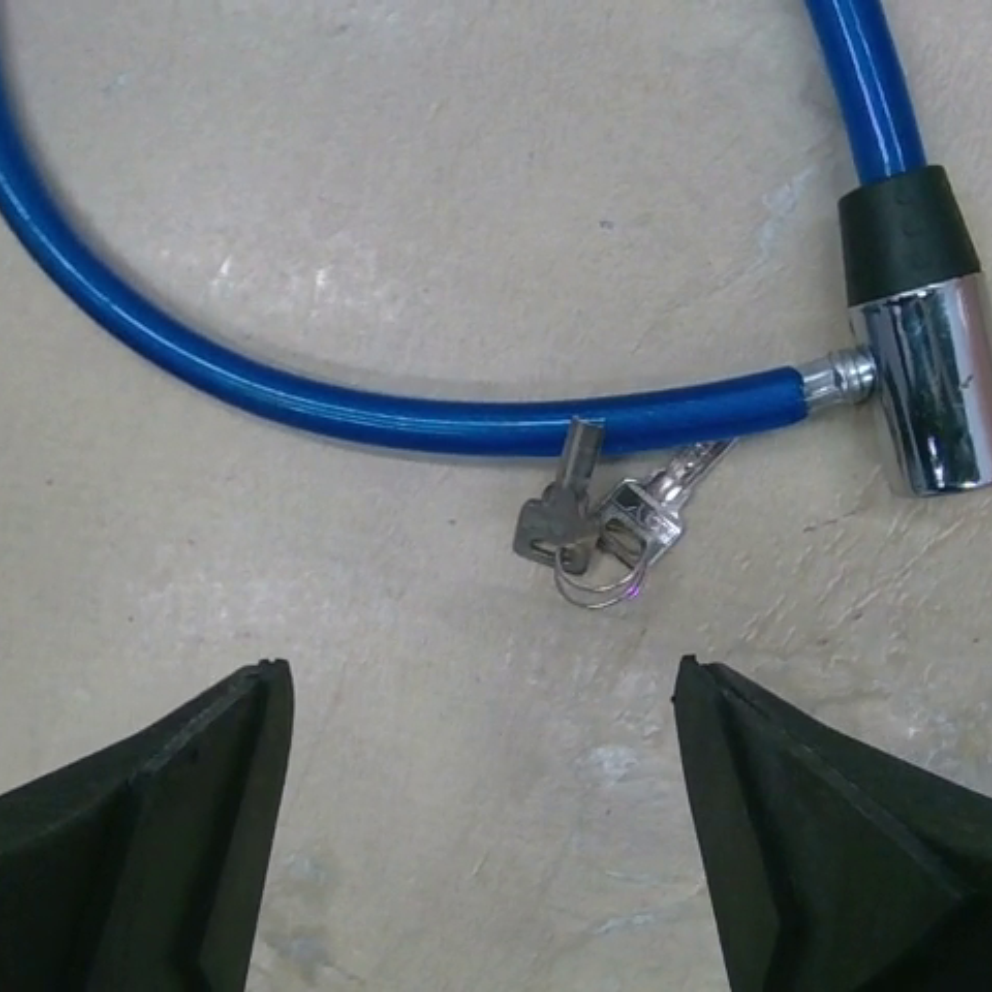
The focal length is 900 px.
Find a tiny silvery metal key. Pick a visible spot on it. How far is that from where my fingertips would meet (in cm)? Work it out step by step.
Where the fingertips would meet: at (486, 667), depth ≈ 14.8 cm
Tiny silvery metal key: at (637, 515), depth ≈ 20.1 cm
Forward = object depth − fingertip depth = 20.1 − 14.8 = 5.3 cm
Right of the fingertips ≈ 3.3 cm
Down from the fingertips ≈ -2.4 cm
Total distance = √(forward² + right² + down²) = √(5.3² + 3.3² + (-2.4)²) = 6.7 cm
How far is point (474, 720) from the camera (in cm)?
21.8
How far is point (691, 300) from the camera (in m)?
0.192
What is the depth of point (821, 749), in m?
0.101
